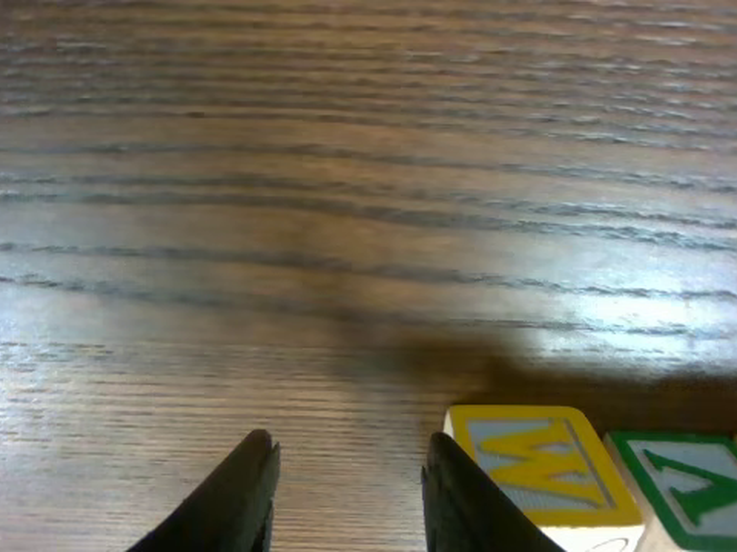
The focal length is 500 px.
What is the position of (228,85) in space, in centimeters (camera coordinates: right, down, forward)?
(-2.2, -3.0, 7.7)

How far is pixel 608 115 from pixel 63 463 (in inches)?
5.33

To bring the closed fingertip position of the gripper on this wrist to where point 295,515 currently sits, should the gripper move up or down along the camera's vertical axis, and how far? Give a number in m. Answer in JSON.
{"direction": "down", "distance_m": 0.026}

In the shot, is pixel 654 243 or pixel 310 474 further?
pixel 310 474

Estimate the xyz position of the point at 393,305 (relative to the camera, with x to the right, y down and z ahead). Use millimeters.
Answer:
(5, 6, 97)

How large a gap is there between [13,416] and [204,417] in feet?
0.141

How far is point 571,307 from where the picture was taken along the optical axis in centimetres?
9.9

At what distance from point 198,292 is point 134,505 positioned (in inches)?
2.59

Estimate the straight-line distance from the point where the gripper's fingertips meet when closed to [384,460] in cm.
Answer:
2.5

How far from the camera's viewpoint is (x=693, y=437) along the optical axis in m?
0.113

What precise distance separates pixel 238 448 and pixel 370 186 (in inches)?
1.96

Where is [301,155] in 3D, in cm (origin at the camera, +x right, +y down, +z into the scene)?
(-1.1, -2.0, 8.3)

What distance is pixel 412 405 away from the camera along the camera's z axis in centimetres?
10.9

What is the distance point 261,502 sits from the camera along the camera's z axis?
82mm

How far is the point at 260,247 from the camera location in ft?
0.296

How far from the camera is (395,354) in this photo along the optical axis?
10.3 cm

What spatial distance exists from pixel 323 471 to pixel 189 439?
3.2 centimetres

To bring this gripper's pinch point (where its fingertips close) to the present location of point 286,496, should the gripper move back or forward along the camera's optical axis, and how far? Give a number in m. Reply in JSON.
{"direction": "forward", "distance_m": 0.026}

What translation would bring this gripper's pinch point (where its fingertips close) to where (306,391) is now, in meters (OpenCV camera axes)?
(-0.009, -0.010, 0.011)

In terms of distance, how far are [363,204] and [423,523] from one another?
0.087m

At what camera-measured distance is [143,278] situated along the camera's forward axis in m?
0.092

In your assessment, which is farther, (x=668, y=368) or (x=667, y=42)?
(x=668, y=368)

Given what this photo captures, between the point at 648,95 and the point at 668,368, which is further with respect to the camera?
the point at 668,368

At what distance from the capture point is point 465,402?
10.9cm

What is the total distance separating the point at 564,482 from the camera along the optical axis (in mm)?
92
